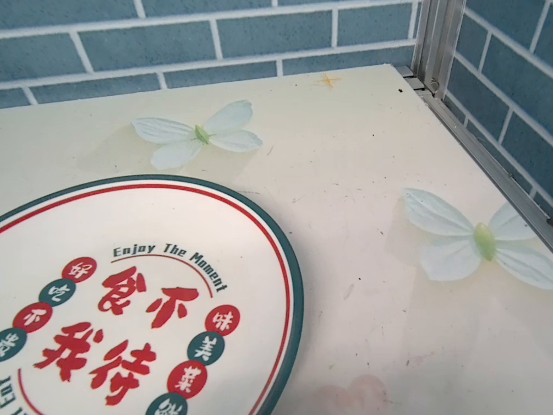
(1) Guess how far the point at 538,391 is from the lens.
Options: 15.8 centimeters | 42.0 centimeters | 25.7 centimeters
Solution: 15.8 centimeters
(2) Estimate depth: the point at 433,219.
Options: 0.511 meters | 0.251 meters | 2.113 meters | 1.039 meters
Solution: 0.251 meters
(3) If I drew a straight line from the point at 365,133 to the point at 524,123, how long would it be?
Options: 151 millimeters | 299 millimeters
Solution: 151 millimeters
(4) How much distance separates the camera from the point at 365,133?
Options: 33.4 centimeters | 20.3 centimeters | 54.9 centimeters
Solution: 33.4 centimeters
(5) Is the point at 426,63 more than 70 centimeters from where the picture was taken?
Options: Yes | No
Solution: No
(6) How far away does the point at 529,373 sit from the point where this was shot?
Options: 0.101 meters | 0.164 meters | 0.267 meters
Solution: 0.164 meters
